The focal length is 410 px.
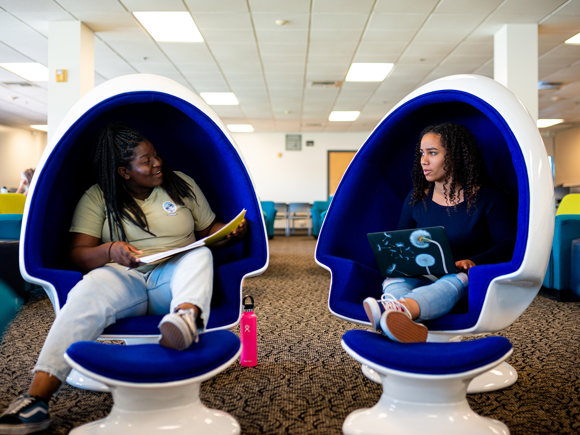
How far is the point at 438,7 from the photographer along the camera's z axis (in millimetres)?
4108

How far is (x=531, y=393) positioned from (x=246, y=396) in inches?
41.9

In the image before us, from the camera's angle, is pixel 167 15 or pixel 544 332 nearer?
pixel 544 332

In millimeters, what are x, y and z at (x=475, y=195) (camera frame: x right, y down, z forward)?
(743, -89, 1666)

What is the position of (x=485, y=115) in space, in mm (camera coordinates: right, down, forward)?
(766, -402, 1633)

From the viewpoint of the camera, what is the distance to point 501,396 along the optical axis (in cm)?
153

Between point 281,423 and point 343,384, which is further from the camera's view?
point 343,384

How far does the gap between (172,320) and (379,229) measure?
3.75 feet

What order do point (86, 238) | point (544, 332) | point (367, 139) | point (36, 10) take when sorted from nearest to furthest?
point (86, 238) < point (367, 139) < point (544, 332) < point (36, 10)

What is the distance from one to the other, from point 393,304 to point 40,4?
453 cm

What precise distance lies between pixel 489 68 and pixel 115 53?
17.2ft

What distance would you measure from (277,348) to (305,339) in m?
0.20

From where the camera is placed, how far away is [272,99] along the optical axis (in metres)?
7.67

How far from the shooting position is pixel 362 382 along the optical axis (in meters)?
1.65

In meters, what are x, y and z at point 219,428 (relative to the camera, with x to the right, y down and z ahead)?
(-0.21, 0.61, 1.19)

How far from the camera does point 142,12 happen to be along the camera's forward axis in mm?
4221

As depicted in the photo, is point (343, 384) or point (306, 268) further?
point (306, 268)

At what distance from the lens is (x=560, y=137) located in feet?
36.3

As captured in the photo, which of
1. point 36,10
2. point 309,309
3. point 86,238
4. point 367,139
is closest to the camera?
point 86,238

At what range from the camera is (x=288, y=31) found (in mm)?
4661

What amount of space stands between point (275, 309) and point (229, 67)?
13.8ft

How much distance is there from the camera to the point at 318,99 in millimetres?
7682

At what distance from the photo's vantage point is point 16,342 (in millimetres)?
2096
